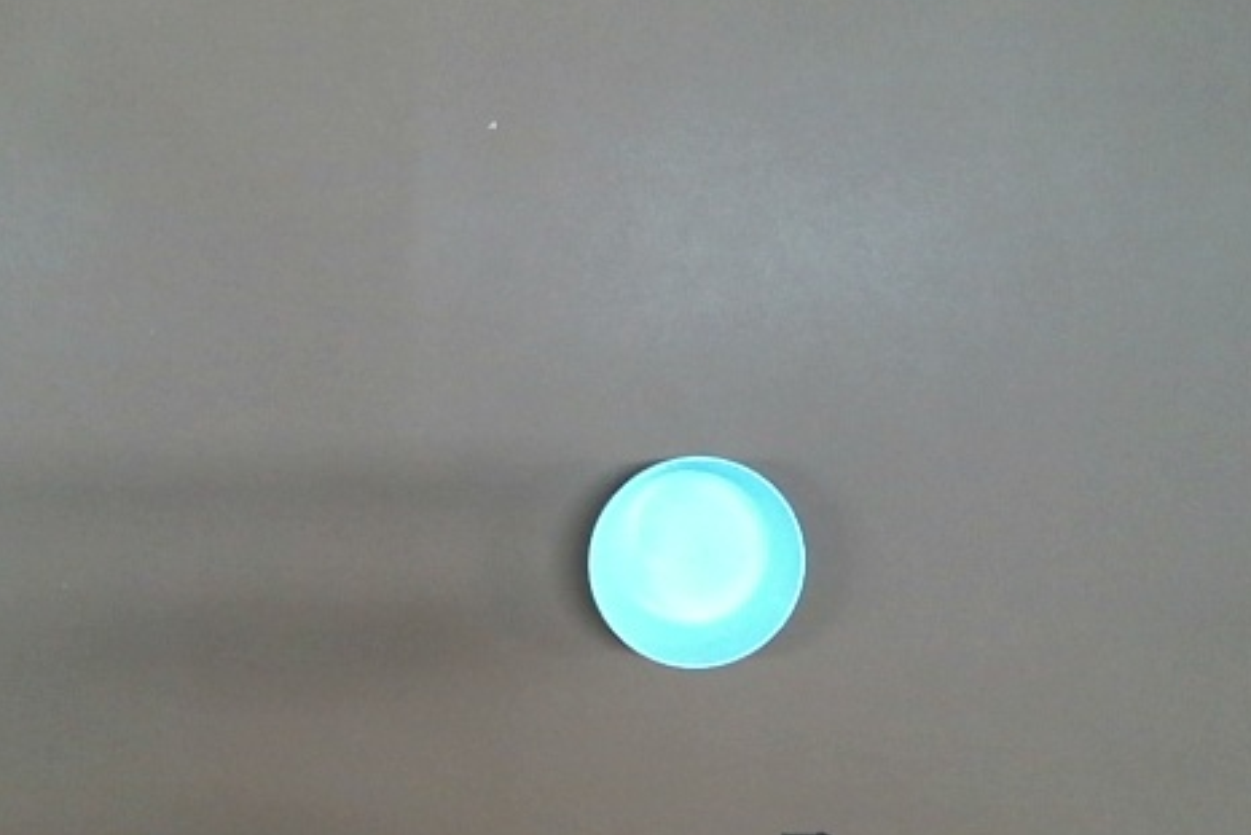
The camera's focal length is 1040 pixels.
Query: Quick check: the blue bowl wider than 20 cm?
Result: no
